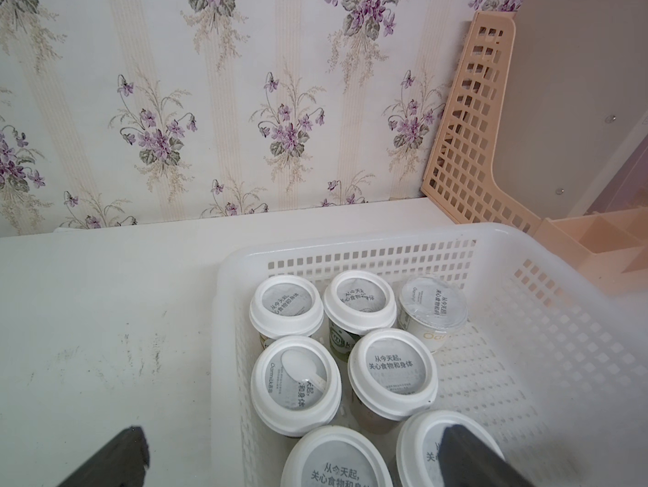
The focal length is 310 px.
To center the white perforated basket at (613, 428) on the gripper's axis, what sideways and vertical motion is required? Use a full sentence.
In the gripper's own frame, pointing the fingers straight at the white perforated basket at (613, 428) calls for a shift of 276 mm to the right and 150 mm down.
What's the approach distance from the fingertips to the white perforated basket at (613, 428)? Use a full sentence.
The forward distance from the fingertips along the approach axis to the white perforated basket is 115 mm.
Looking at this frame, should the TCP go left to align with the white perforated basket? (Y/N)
N
